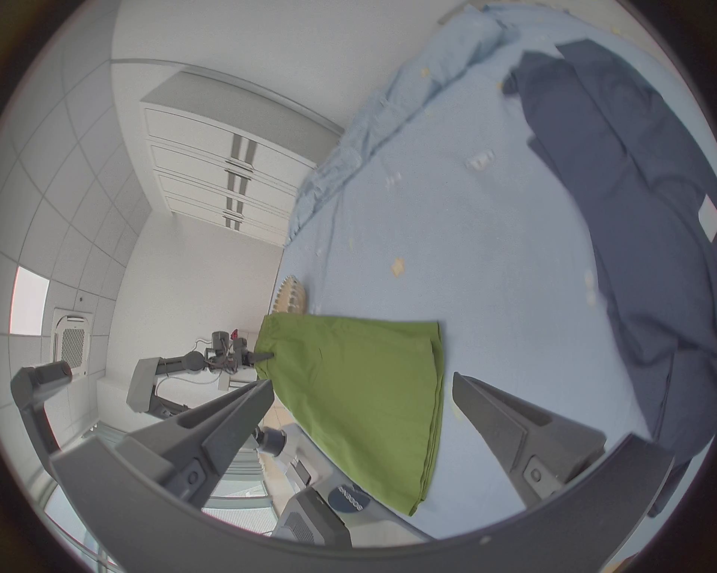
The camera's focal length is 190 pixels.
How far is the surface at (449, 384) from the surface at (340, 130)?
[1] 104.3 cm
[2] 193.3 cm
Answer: [2]
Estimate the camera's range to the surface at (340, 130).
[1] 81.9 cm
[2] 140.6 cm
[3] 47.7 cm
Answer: [2]
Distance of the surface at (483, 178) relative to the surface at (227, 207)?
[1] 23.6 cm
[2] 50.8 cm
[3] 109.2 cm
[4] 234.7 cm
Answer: [4]
